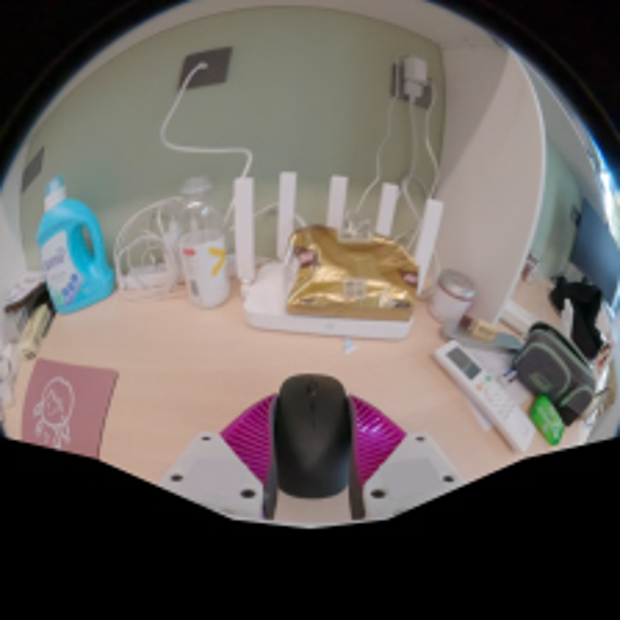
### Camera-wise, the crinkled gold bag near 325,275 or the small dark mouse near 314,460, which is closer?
the small dark mouse

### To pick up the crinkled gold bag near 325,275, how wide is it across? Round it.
8 centimeters

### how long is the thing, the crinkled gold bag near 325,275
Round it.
15 centimeters

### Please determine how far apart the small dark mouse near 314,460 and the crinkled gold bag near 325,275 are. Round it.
21 centimeters

